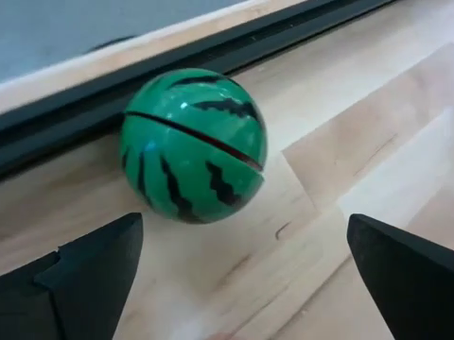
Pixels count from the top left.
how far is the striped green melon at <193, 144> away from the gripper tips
3.5 centimetres
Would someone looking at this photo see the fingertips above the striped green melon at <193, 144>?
no
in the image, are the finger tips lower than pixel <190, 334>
no
